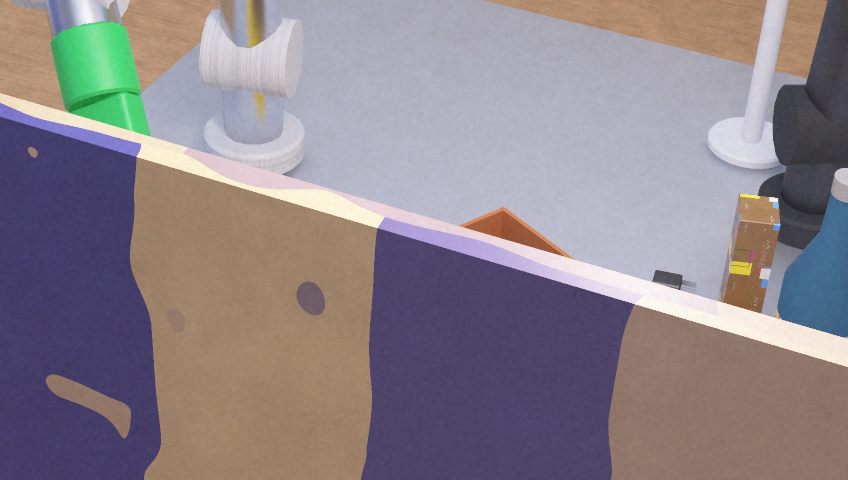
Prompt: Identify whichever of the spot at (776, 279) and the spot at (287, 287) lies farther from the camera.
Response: the spot at (776, 279)

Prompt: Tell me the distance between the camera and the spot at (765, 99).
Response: 1.92 meters

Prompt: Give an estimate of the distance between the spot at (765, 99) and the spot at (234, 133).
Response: 0.64 meters

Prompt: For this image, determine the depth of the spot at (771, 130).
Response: 1.98 meters

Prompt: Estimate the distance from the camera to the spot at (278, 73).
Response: 1.79 meters

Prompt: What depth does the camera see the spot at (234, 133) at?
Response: 1.86 meters

